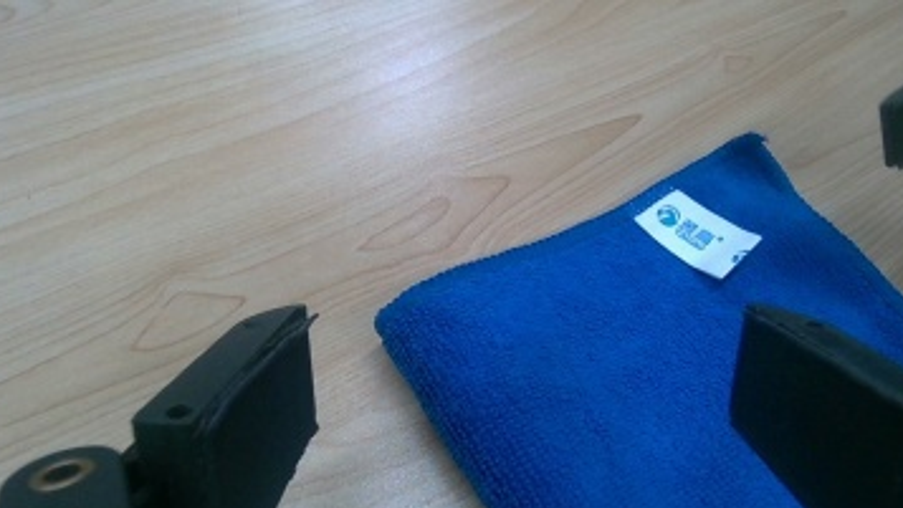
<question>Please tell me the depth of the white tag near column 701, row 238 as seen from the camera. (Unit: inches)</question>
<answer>7.1 in.</answer>
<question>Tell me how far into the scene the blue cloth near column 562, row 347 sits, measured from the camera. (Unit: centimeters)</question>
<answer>15.0 cm.</answer>
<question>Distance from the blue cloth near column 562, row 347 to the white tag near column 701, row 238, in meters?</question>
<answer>0.068 m.</answer>
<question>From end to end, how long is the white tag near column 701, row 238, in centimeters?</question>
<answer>3.4 cm.</answer>
